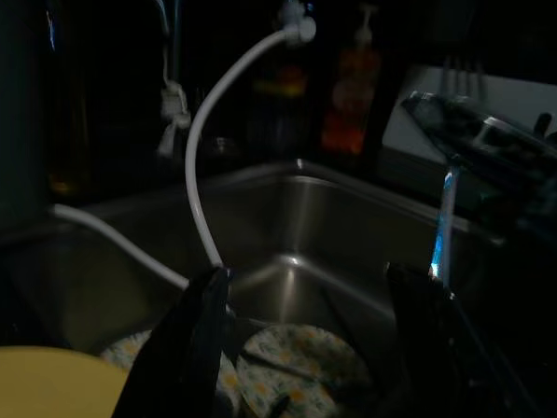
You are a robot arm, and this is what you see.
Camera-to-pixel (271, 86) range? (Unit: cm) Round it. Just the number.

65

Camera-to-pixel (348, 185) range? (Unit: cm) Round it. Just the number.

67

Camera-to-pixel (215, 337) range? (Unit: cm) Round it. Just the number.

9

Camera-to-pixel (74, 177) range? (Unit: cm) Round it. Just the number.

45

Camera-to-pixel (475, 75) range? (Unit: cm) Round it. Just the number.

74

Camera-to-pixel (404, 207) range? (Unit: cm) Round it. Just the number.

61

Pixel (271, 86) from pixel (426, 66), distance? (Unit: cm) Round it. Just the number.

36

